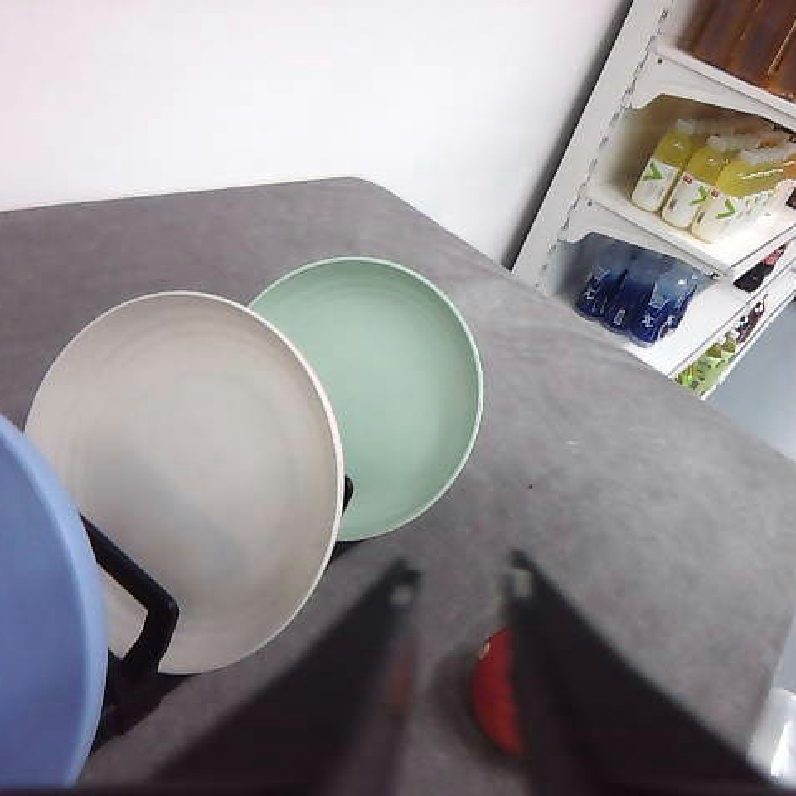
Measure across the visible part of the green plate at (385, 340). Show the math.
Actual size ≈ 19.3 cm
Edge pixels: (337, 259), (431, 504)
Size in the image = √((431 − 337)² + (504 − 259)²) = 262 px
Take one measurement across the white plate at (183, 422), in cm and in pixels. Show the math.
Actual size ≈ 20.1 cm
Edge pixels: (116, 308), (291, 615)
Size in the image = √((291 − 116)² + (615 − 308)²) = 353 px
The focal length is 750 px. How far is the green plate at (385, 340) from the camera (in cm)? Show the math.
Depth = focal length × actual size ÷ size in the image = 750 × 19.3 ÷ 262 = 55.2 cm
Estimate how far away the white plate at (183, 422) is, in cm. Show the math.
Depth = focal length × actual size ÷ size in the image = 750 × 20.1 ÷ 353 = 42.7 cm
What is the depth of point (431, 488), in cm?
51.5
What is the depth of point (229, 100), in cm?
89.2
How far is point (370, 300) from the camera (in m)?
0.559
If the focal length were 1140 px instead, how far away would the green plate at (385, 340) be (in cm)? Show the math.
Depth = focal length × actual size ÷ size in the image = 1140 × 19.3 ÷ 262 = 84.0 cm
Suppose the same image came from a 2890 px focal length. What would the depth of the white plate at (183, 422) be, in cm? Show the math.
Depth = focal length × actual size ÷ size in the image = 2890 × 20.1 ÷ 353 = 164.6 cm
